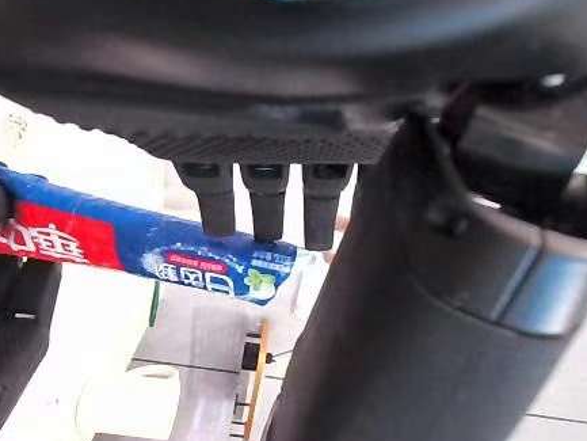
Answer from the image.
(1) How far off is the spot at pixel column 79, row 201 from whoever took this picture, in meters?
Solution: About 0.178 meters from the camera.
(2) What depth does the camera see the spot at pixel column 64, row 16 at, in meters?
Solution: I'd say 0.046 meters.
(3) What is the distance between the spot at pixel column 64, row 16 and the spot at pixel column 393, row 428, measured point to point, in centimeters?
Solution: Somewhere around 7.4 centimeters.
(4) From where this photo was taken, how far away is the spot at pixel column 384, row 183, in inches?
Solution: Looks like 2.5 inches.
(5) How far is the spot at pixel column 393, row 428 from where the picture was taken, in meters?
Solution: The camera is 0.065 meters from the spot at pixel column 393, row 428.
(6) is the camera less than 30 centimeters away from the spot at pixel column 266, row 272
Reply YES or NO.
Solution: YES
